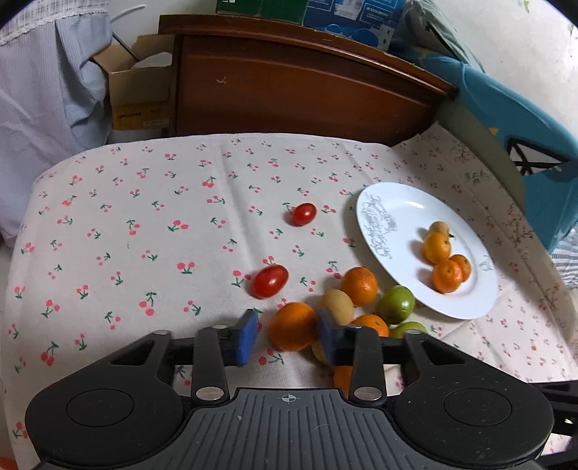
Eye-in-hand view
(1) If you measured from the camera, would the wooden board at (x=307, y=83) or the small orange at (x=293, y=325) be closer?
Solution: the small orange
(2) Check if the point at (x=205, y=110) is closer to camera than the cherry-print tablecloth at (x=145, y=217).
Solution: no
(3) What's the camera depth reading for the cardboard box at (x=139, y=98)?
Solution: approx. 393 millimeters
